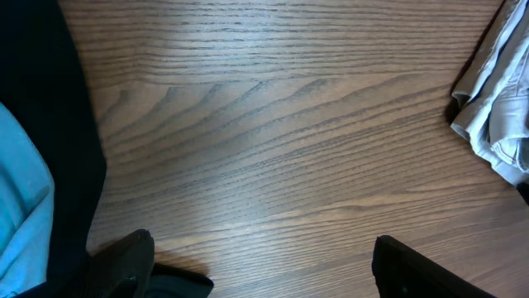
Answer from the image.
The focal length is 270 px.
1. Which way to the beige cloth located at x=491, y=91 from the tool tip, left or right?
It's right for the beige cloth located at x=491, y=91.
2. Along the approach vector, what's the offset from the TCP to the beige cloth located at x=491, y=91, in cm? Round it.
Looks like 18 cm.
